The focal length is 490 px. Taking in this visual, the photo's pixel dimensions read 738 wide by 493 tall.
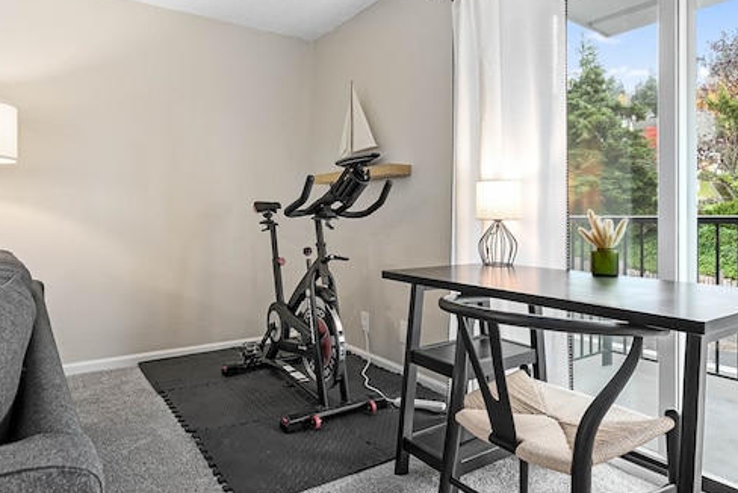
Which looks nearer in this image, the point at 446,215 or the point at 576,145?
the point at 576,145

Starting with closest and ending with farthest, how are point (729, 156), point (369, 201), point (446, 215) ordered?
point (729, 156) → point (446, 215) → point (369, 201)

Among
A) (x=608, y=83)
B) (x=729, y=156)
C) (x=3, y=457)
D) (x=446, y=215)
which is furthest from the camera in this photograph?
(x=446, y=215)

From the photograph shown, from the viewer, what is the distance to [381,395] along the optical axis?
2.79 m

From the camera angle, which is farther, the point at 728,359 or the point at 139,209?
the point at 139,209

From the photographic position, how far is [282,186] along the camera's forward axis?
4.00 meters

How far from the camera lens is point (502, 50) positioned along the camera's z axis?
232 cm

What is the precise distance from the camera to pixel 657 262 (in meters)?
1.98

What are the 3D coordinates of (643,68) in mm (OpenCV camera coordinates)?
(1143, -742, 2032)

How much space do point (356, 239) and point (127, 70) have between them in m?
1.95

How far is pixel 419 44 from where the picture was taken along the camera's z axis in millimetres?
2972

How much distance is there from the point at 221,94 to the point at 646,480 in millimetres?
3464

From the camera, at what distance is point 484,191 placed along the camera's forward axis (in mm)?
2177

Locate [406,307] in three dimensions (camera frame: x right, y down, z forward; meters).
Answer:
(0.23, 0.38, 3.13)

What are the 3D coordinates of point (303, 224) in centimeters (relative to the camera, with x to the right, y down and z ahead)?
(-55, -19, 408)

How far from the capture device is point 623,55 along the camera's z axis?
6.90ft

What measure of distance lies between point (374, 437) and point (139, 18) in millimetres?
3104

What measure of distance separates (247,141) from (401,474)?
274 centimetres

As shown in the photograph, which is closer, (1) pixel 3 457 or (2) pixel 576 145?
(1) pixel 3 457

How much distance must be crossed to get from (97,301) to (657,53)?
3.44 metres

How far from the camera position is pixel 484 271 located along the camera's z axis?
2.01 metres

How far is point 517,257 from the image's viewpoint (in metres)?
2.26

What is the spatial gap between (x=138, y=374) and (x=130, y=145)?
5.02 feet
